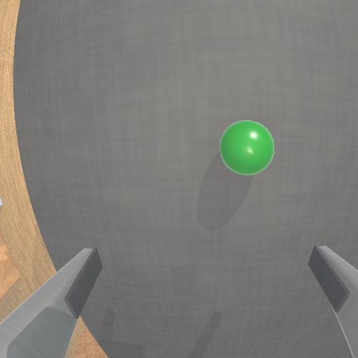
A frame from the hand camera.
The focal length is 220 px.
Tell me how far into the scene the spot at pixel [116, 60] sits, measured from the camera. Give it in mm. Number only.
129

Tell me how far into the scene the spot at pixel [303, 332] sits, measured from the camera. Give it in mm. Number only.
192

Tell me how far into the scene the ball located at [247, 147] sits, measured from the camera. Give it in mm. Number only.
105

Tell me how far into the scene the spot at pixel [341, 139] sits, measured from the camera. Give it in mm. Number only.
123

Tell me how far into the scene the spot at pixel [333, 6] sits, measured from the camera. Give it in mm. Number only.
91

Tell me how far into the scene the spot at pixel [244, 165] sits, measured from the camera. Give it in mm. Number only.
110

